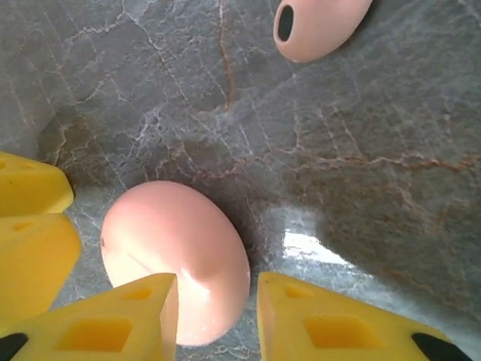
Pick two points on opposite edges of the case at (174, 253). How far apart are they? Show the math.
Actual size ≈ 4.7 cm
Opposite edges: (115, 201), (240, 313)
Size in the image = sqrt((240 - 115)^2 + (313 - 201)^2) = 168 px
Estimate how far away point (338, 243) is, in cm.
9.8
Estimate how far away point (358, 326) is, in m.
0.068
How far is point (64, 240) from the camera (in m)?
0.122
